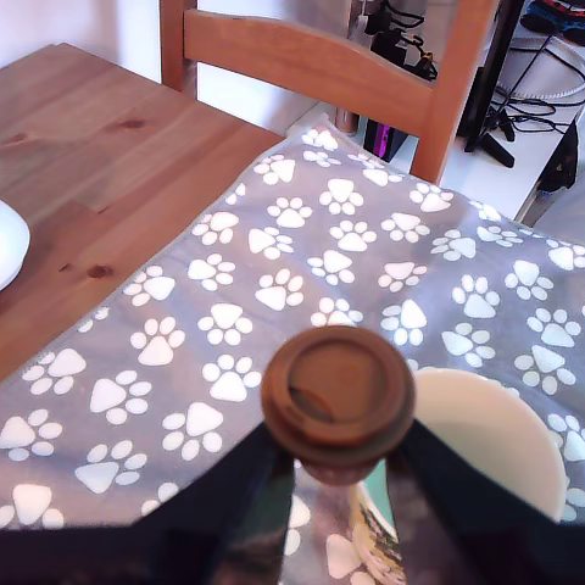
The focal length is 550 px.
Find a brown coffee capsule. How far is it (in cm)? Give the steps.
Pixel: (339, 396)
Edge pixels: (285, 343), (392, 450)
Span in pixels = √((392 - 285)² + (450 - 343)²) = 151 px
Actual span ≈ 2.7 cm
Distance = focal length · actual span / span in pixels = 550 · 2.7 / 151 = 9.8 cm
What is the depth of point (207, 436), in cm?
29.7
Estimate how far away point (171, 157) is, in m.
0.447
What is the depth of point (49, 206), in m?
0.403
